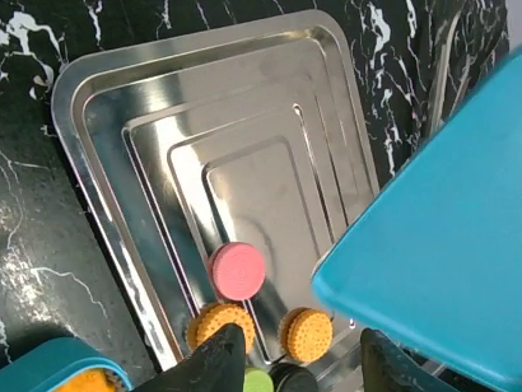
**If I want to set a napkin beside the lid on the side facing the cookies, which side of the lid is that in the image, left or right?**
Left

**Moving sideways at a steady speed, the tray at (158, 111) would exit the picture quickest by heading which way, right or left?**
Left

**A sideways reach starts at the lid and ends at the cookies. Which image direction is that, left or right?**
Left

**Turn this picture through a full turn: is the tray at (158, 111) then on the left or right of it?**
Left

